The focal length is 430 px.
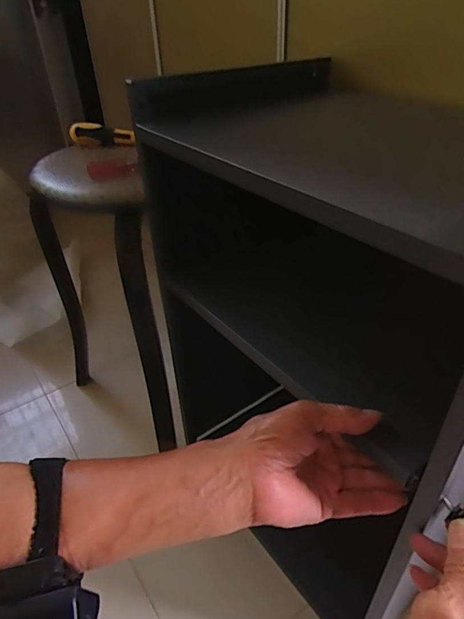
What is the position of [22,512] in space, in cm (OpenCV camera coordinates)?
(-12.8, 12.4, 26.4)

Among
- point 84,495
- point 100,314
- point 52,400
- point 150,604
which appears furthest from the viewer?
point 100,314

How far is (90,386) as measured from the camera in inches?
35.70

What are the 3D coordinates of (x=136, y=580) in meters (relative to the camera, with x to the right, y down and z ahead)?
(-0.126, 0.358, 0.564)

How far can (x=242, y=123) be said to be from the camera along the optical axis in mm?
514

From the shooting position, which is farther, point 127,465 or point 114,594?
point 114,594

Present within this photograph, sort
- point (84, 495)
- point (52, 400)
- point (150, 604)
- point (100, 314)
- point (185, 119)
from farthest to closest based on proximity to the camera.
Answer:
point (100, 314) → point (52, 400) → point (150, 604) → point (185, 119) → point (84, 495)

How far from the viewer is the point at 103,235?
1190 millimetres

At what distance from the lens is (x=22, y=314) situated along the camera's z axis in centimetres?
104.9

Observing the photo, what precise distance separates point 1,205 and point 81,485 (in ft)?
4.20

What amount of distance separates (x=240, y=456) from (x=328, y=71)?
50.5cm

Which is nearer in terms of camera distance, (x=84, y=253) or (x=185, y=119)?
(x=185, y=119)

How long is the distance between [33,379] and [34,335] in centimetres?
11.7

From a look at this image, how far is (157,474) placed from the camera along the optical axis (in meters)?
0.29

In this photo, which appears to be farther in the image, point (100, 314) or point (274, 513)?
point (100, 314)

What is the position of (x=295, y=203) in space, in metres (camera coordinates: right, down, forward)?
(0.042, -0.070, 0.280)

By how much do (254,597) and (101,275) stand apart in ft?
3.00

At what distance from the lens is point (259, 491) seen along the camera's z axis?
0.954ft

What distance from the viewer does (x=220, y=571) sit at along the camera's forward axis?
0.58 meters

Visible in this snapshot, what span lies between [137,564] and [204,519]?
371mm

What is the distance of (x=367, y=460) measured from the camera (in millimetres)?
338

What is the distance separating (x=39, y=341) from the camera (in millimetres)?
999

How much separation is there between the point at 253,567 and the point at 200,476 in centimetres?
38.6
